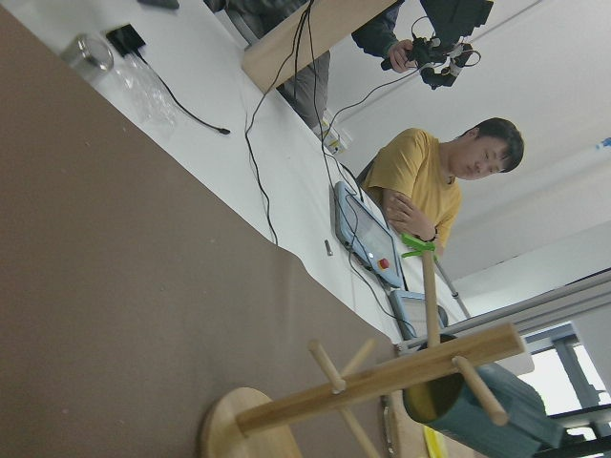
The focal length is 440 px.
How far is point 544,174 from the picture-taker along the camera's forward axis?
104.95 inches

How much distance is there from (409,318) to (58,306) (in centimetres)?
101.9

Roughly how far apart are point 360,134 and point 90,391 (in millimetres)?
2610

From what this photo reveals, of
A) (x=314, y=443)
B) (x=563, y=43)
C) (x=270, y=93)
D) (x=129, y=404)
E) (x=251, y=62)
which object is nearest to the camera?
(x=129, y=404)

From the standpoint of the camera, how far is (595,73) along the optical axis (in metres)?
2.436

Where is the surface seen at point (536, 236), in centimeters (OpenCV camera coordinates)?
(133.6, 3.1, 256.7)

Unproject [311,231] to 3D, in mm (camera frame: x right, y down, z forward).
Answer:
(15, 1, 1038)

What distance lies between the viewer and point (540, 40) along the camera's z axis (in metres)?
2.355

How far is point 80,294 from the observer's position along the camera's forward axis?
38.0cm

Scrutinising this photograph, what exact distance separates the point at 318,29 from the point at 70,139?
0.741 metres

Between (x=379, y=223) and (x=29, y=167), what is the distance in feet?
3.582

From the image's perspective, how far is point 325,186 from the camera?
4.019 ft

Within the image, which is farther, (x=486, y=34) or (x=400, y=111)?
(x=400, y=111)

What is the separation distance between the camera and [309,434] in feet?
1.796

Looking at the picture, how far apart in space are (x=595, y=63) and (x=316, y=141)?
199.3 centimetres

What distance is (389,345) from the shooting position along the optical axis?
2.786 ft

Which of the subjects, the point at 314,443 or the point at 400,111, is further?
the point at 400,111

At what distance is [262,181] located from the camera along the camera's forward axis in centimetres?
93.6

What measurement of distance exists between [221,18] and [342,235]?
2.288 feet

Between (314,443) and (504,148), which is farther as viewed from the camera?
(504,148)

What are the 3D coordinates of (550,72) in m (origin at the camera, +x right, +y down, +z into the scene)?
(1.361, -0.878, 2.455)

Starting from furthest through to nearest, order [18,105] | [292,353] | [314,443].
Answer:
[292,353] → [314,443] → [18,105]

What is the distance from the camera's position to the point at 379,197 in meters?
1.621
